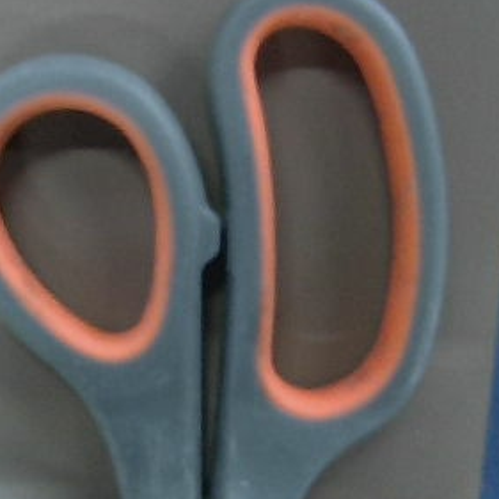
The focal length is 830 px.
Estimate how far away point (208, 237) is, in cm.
13.2
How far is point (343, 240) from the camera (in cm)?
13.6
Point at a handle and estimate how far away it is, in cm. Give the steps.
Location: (285, 428)
Edges: (230, 297), (442, 298)
Size in pixels = √((442 - 230)² + (298 - 297)²) = 212 px
True size ≈ 3.5 cm
Distance from the camera = focal length · true size / size in pixels = 830 · 3.5 / 212 = 13.7 cm
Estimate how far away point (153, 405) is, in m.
0.133
